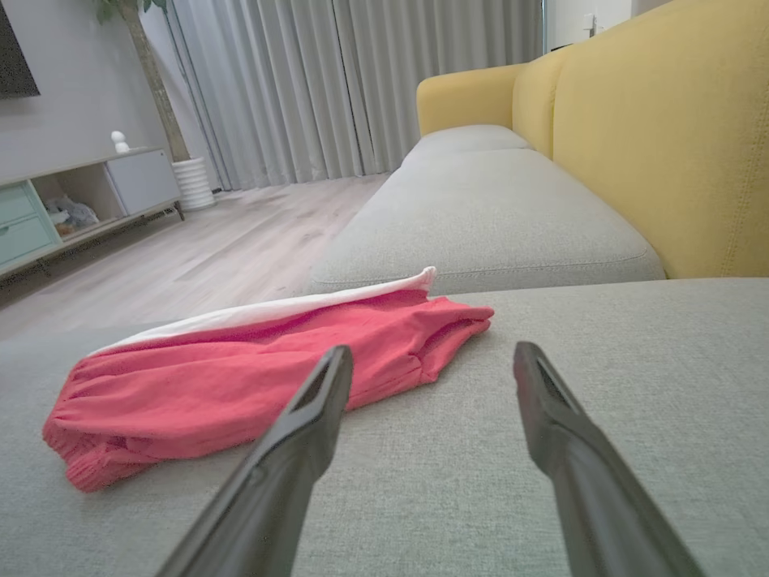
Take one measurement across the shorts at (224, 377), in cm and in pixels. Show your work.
Physical span ~ 28.6 cm
Opposite edges: (43, 435), (460, 303)
Span in the image = sqrt((460 - 43)**2 + (435 - 303)**2) = 437 px
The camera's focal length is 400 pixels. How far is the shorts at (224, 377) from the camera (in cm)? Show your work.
Depth = focal length * physical span / span in the image = 400 * 28.6 / 437 = 26.2 cm
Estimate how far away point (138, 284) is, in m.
1.75
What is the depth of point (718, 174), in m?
0.49
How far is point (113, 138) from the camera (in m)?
2.49
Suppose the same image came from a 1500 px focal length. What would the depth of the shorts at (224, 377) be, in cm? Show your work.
Depth = focal length * physical span / span in the image = 1500 * 28.6 / 437 = 98.2 cm
